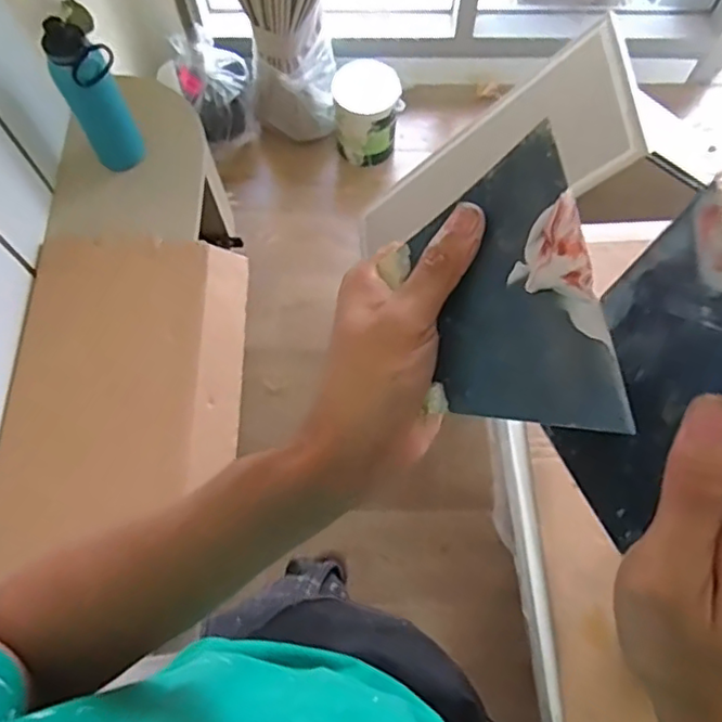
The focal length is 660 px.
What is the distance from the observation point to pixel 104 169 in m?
1.235

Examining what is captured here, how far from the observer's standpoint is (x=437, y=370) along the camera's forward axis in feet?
1.066

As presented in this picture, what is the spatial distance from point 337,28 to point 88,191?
3.283 feet

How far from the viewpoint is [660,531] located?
0.724ft

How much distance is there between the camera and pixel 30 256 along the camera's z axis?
1.210 meters

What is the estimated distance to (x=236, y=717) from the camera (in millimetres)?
369

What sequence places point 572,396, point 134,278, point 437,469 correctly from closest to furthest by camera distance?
point 572,396
point 134,278
point 437,469

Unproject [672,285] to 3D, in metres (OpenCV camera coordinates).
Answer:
(0.114, -0.028, 0.240)

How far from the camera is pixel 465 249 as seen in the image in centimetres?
31.2

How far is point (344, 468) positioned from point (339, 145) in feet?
5.363

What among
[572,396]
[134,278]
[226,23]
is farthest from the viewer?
[226,23]

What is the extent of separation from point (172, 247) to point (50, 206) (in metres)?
0.259

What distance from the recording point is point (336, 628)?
63.3cm

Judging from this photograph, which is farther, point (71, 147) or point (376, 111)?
point (376, 111)

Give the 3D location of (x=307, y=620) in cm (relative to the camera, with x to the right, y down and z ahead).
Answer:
(-5.1, 24.6, 63.1)

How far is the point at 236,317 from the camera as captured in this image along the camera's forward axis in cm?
117.9

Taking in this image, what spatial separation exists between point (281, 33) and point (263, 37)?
62 millimetres

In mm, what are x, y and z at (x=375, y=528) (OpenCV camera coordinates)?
(33, 371, 1469)

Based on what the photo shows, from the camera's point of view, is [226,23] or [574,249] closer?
[574,249]

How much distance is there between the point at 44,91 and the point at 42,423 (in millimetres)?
580

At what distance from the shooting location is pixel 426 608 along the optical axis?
4.636 ft

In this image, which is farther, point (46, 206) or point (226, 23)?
point (226, 23)

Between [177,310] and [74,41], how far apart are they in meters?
0.446
